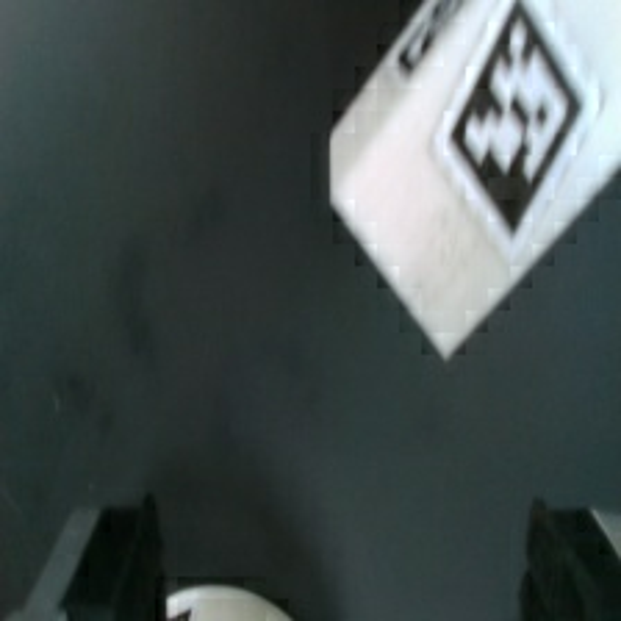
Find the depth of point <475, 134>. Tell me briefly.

Around 91 millimetres.

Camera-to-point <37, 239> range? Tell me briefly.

Depth: 137 millimetres.

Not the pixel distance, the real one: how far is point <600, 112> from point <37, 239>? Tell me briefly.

roughly 152 millimetres

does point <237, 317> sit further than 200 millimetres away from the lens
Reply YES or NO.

NO.

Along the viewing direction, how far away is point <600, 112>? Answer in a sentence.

Point <600, 112> sits about 90 millimetres away.

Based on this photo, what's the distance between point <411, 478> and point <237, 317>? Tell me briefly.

Somewhere around 68 millimetres.

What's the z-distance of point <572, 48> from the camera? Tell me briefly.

About 87 millimetres.

